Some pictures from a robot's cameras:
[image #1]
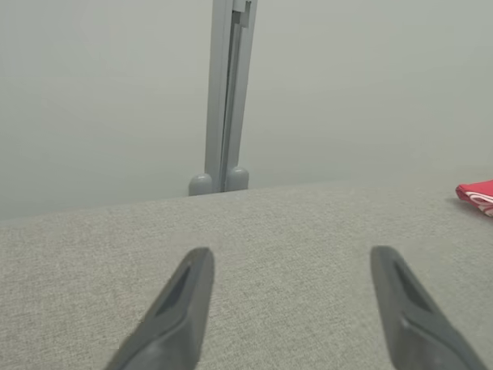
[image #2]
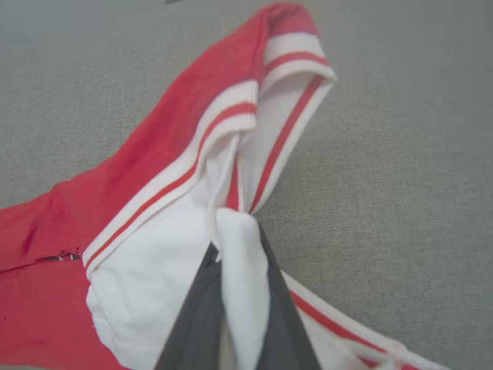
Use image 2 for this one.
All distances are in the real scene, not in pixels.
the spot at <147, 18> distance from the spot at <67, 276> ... 32.7 centimeters
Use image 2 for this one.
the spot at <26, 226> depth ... 20.2 centimeters
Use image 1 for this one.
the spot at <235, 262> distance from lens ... 28.1 centimeters
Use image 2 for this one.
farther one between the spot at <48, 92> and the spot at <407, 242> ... the spot at <48, 92>
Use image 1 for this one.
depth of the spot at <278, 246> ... 30.2 centimeters
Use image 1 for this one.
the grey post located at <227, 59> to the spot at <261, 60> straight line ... 6.3 centimeters
